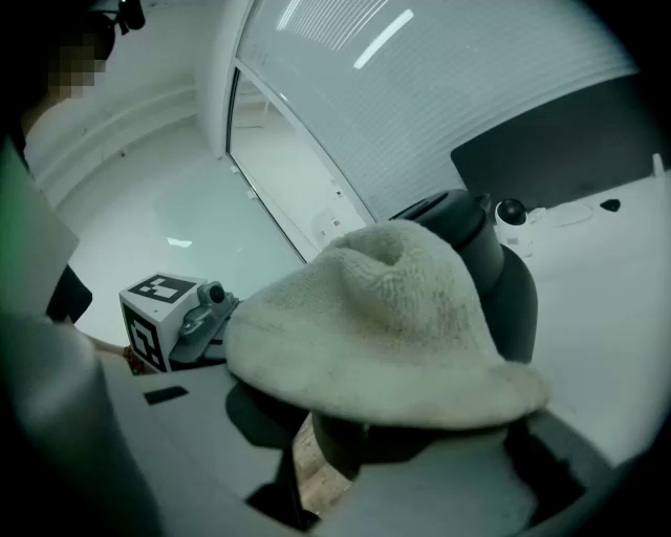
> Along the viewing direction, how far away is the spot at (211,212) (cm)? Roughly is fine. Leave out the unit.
107
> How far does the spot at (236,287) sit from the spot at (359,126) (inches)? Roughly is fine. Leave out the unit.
50
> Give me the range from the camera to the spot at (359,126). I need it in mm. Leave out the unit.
456
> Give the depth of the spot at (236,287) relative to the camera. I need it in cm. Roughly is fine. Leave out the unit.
110
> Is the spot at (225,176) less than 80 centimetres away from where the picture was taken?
no
